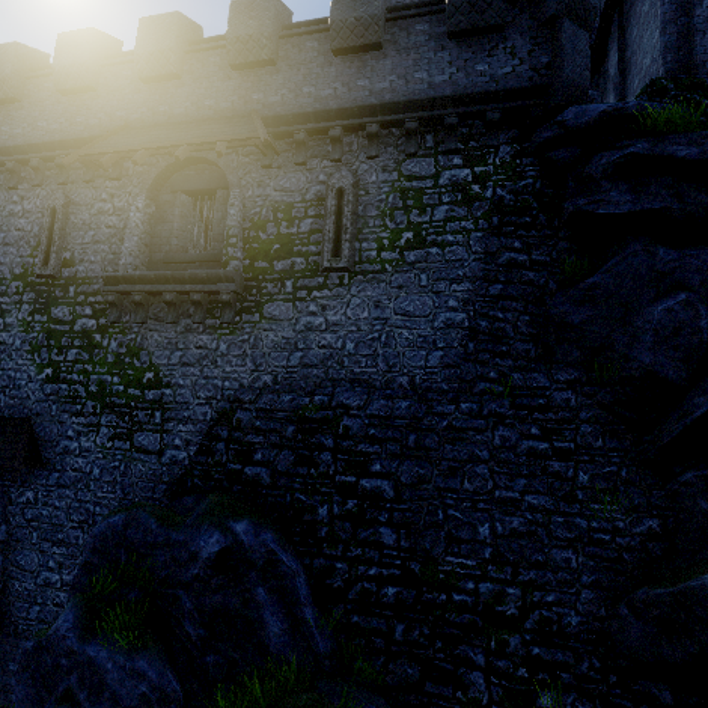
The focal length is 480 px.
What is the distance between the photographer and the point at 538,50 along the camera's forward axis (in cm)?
1123

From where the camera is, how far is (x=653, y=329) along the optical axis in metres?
8.87

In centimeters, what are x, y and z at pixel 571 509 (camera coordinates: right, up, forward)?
(427, -305, 945)

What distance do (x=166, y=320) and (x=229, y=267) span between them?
7.43ft

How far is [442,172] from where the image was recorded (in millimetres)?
11879

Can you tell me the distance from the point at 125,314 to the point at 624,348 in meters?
12.6

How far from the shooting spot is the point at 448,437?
34.8 feet

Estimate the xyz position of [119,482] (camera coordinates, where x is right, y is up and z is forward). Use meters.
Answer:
(-6.30, -3.47, 13.13)

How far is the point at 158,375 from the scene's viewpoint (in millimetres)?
13264

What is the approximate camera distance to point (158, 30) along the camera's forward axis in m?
13.8

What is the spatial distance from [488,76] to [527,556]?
1086cm

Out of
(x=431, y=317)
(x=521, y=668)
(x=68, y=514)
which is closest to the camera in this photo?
(x=521, y=668)

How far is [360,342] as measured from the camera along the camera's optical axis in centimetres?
1185

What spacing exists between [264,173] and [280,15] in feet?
14.7

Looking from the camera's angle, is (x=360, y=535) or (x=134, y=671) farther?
(x=360, y=535)

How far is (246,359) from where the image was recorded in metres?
12.6

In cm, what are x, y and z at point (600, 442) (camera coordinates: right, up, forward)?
(490, -175, 956)

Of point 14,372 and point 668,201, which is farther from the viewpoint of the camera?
point 14,372

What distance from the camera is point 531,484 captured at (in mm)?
9844

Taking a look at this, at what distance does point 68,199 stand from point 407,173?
10.6 m

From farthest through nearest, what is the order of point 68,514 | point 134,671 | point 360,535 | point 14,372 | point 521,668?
point 14,372
point 68,514
point 360,535
point 521,668
point 134,671

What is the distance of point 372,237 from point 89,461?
389 inches
